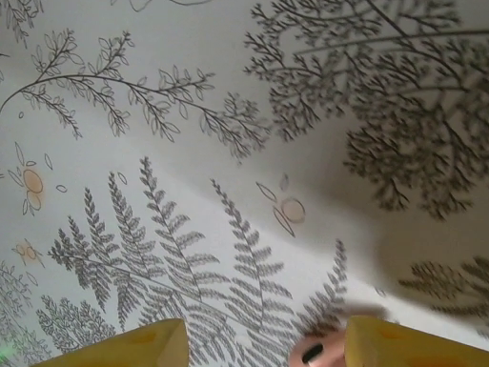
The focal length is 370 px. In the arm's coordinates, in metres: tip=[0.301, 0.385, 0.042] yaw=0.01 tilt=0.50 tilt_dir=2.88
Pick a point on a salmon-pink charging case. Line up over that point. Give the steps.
Salmon-pink charging case: at (317, 364)
Spot straight below the gripper: (305, 283)
Offset right in the picture ≈ 0.009 m
Offset up in the picture ≈ -0.018 m
Picture right, in the arm's axes = (cos(yaw), sin(yaw)) = (cos(0.01), sin(0.01)) = (1.000, 0.010)
Picture up, in the arm's axes = (-sin(yaw), cos(yaw)) = (-0.010, 1.000)
Move = offset right × picture right + offset up × picture up = 0.009 × (1.000, 0.010) + (-0.018) × (-0.010, 1.000) = (0.009, -0.018) m
Goal = tip + move = (0.301, 0.385) + (0.009, -0.018) = (0.310, 0.367) m
Length of the move = √(0.009² + (-0.018)²) = 0.02012 m
Lined up already (within 0.02 m)? 0.02012 ≥ 0.02, so no
